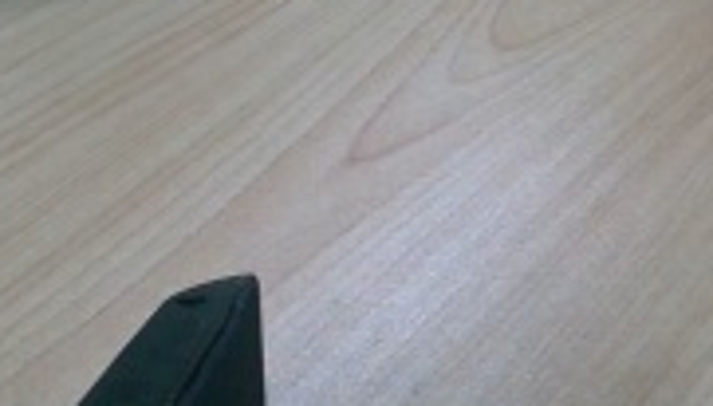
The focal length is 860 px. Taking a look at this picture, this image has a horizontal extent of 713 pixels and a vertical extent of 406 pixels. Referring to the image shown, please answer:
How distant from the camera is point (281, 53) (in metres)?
0.19

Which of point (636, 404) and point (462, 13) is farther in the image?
point (462, 13)

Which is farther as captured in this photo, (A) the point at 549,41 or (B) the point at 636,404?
(A) the point at 549,41

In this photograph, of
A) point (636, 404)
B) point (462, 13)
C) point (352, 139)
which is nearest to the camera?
point (636, 404)

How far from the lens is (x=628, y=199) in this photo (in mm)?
161

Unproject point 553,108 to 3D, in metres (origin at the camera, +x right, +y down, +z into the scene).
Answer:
(0.041, -0.019, 0.177)

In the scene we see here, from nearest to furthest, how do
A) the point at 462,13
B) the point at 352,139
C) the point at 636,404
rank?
the point at 636,404 < the point at 352,139 < the point at 462,13

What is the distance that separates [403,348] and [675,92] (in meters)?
0.09

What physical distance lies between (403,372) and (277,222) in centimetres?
3.9

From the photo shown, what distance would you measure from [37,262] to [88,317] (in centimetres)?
1.7

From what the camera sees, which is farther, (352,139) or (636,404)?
(352,139)

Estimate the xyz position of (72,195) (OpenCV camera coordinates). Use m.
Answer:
(-0.053, -0.001, 0.166)

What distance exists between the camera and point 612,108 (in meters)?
0.18

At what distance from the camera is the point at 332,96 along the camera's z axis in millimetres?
182

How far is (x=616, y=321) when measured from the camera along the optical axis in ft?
0.47

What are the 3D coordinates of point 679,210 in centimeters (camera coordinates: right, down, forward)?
(6.1, 0.2, 15.9)

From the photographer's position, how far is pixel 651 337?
0.462 feet

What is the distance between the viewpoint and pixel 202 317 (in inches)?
3.48

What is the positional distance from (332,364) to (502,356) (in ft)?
0.09

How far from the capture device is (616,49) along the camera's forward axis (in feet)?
0.62

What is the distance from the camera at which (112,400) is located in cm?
7.3

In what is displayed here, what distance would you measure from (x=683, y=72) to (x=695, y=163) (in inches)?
1.05
